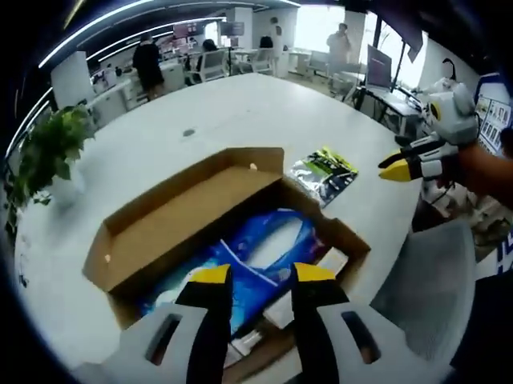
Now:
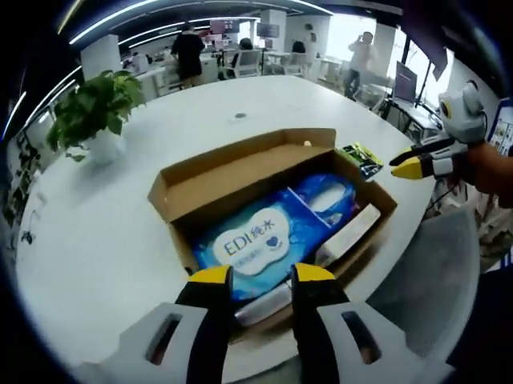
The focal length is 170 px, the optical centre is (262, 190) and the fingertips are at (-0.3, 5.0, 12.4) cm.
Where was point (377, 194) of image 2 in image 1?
[343, 235]
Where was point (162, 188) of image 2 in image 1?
[104, 242]
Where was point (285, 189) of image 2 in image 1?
[218, 242]
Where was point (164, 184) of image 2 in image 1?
[108, 235]
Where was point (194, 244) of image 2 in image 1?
[138, 304]
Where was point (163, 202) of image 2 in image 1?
[104, 263]
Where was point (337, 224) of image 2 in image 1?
[286, 281]
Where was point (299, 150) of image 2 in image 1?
[241, 179]
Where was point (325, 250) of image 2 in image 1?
[268, 319]
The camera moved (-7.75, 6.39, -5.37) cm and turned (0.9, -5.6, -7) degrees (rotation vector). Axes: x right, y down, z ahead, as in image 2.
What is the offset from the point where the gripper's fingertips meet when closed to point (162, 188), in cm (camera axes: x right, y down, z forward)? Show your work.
Match in image 1: (104, 242)
Lens distortion: too large to triangulate
Depth ≈ 24.6 cm
Right of the camera ≈ -16.7 cm
Down from the camera ≈ -0.4 cm
Offset = (right, down, depth) - fingertips = (-16.7, -0.4, 24.6) - (-0.3, 5.0, 12.4) = (-16.4, -5.4, 12.2) cm
Between the fingers? no
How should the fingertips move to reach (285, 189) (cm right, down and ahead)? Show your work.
Match in image 1: (218, 242)
Lens distortion: small
Without the rotation = (218, 242) rotated by (-0.9, 5.6, 7) degrees = (229, 239)
Parallax in x = 229 - 285 = -56 px
Pixels from centre = 229 - 262 = -33 px
Depth = (focal length * move right - pixels from centre * move ahead) / parallax = (170 * (-7.75) - (-33) * (-5.37)) / (-56) = (-1317.5 - 177.21) / (-56) = -1494.71 / (-56) = 26.7 cm
Right of the camera = (x - centre x) * depth / focal length = (285 - 262) * 26.7 / 170 = 3.6 cm
Down from the camera = (y - centre y) * depth / focal length = (189 - 190) * 26.7 / 170 = -0.2 cm
Offset = (right, down, depth) - fingertips = (3.6, -0.2, 26.7) - (-0.3, 5.0, 12.4) = (3.9, -5.2, 14.3) cm
Between the fingers? no
